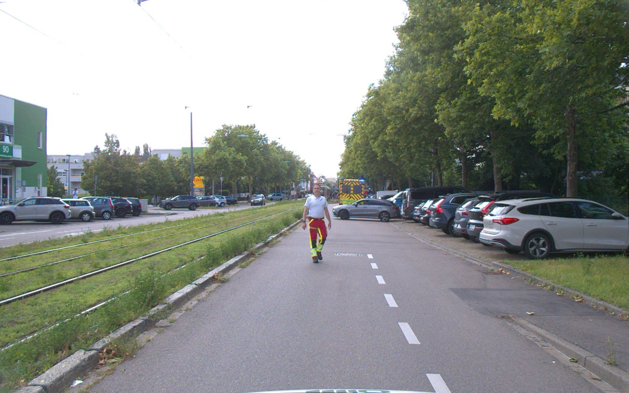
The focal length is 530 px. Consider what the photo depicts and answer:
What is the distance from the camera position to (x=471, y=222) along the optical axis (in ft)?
54.0

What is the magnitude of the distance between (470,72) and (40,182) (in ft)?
153

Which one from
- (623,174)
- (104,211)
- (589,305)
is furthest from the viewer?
(623,174)

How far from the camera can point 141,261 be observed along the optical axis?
12.0 metres

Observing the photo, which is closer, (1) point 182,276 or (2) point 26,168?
(1) point 182,276

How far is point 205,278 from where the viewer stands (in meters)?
8.88

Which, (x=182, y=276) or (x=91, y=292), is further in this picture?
(x=182, y=276)

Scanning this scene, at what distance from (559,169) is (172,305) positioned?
39984 millimetres

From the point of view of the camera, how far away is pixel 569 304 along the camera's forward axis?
7683 mm

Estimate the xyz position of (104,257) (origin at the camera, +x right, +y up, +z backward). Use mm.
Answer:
(-5201, -1485, -12807)

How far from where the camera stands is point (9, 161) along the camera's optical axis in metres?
42.9

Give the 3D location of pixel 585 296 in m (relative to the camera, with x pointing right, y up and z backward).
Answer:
(4.07, -1.50, -8.09)

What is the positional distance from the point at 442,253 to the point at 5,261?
35.9 feet

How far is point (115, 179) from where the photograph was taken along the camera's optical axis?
56.9 metres

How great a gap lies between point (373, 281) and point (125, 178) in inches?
2078

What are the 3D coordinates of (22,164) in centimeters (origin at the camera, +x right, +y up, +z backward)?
(-2488, 229, -4429)

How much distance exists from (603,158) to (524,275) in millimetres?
33844

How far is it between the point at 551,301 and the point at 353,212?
27555 mm

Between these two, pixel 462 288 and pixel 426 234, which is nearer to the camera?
pixel 462 288

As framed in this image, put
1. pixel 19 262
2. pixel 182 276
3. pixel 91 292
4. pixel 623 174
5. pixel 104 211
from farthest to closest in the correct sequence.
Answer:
1. pixel 623 174
2. pixel 104 211
3. pixel 19 262
4. pixel 182 276
5. pixel 91 292

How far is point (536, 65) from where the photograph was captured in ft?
45.8

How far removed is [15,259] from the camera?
12.7m

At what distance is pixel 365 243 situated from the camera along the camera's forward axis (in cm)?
1757
